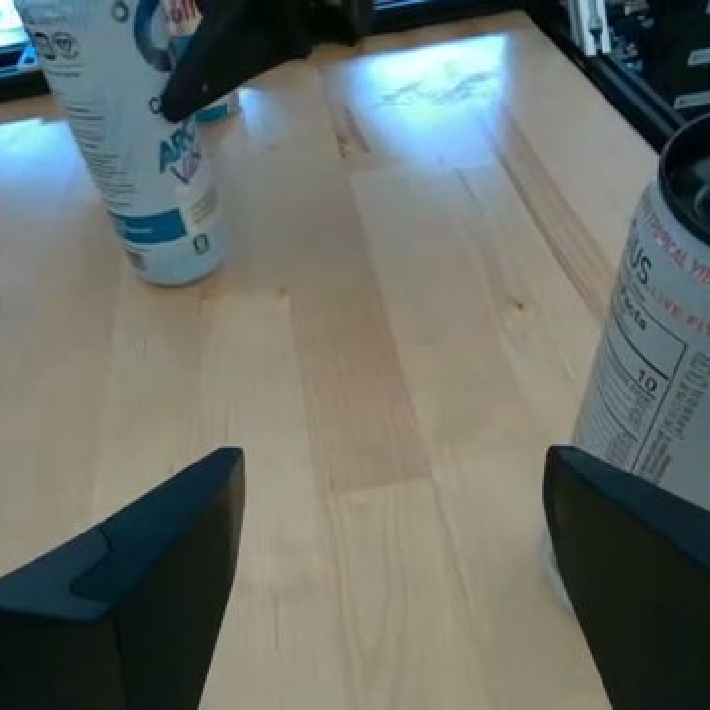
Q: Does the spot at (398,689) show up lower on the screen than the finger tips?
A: Yes.
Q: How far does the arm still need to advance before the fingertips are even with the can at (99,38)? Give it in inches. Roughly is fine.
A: 7 inches.
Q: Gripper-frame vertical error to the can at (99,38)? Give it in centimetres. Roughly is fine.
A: The gripper should go 9 centimetres up.
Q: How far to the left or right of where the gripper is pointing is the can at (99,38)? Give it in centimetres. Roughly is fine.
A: Maybe 10 centimetres left.
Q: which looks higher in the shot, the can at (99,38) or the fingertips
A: In the shot, the can at (99,38) appears higher than the fingertips.
